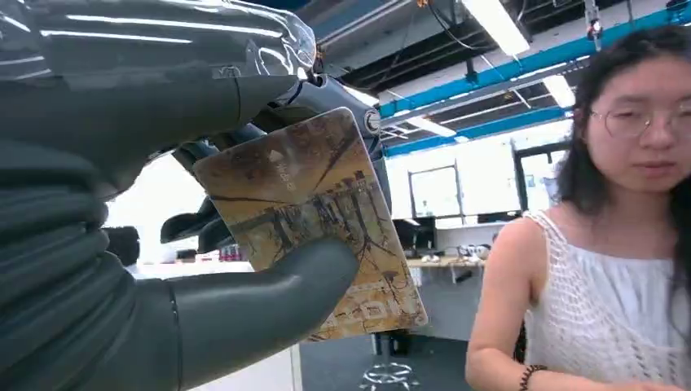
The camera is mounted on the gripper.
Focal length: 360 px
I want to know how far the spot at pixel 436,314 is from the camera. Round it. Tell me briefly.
2.7 m or so.
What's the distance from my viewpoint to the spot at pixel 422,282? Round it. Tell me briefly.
I'd estimate 2.7 m.
